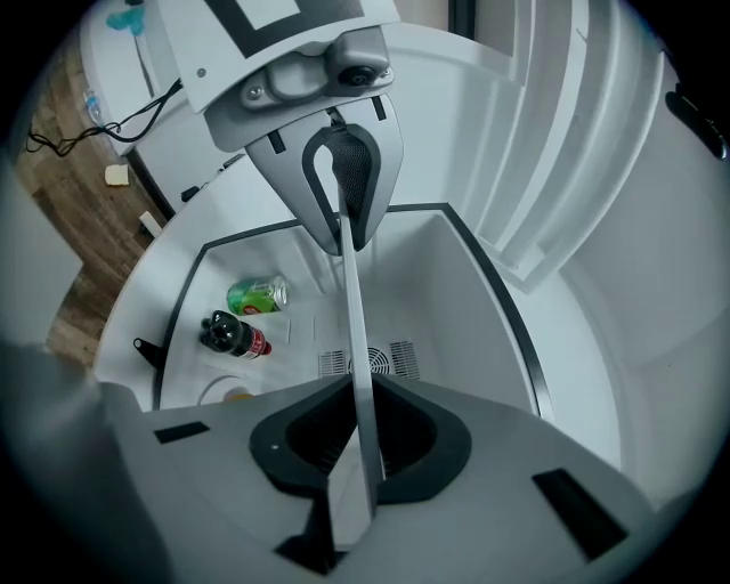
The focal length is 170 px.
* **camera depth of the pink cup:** not in the image
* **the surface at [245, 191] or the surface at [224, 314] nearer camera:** the surface at [224, 314]
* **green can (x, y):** [257, 295]
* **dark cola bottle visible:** yes
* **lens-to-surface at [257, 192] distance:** 468 millimeters
